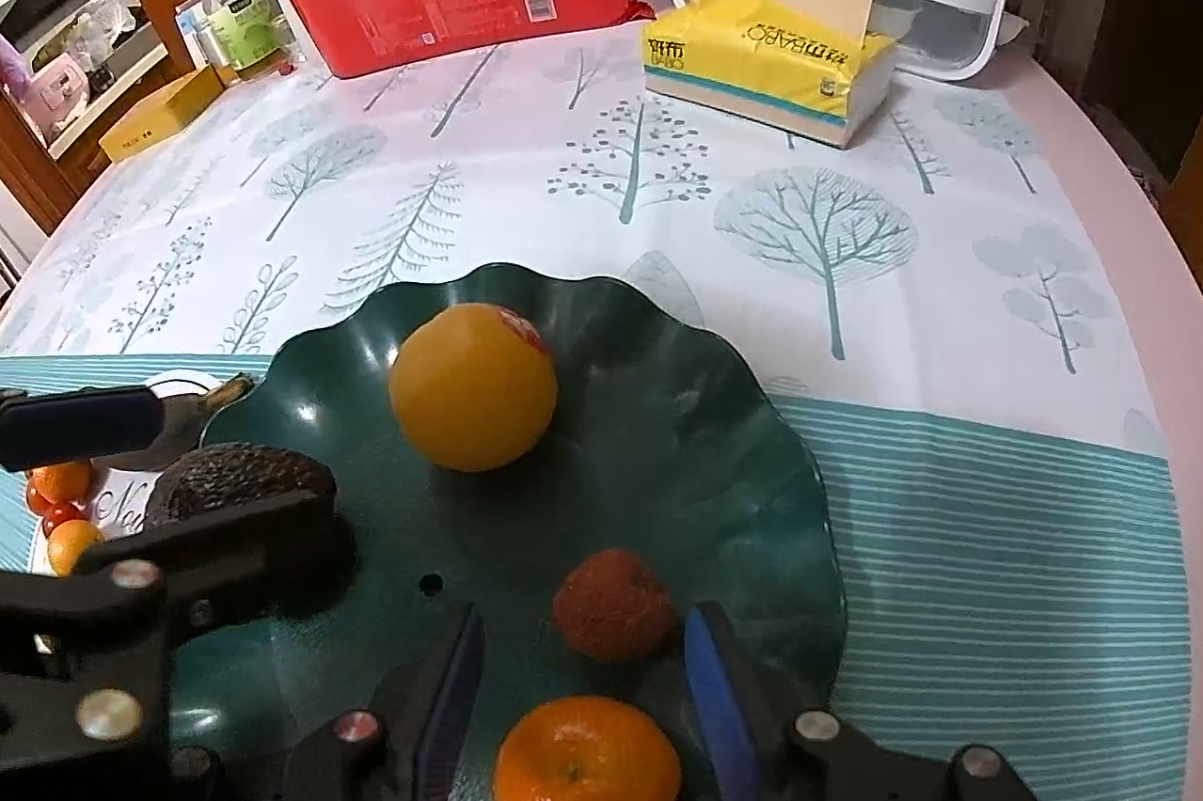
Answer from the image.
Depth estimate for the lychee, please.
about 14.3 cm
The dark green wavy plate or the yellow tissue pack: which one is farther away from the camera?
the yellow tissue pack
More than 1.6 cm wide: is that true of the lychee? Write 1 for yes and 0 for no.
1
Of the mandarin and the dark avocado, which sits deeper in the scene?
the dark avocado
How much is the distance from the dark avocado at pixel (234, 478) to the yellow tissue pack at pixel (759, 65)?
about 31.4 cm
What's the distance between the dark green wavy plate at pixel (731, 478) and the mandarin at pixel (586, 777)?
about 9.6 cm
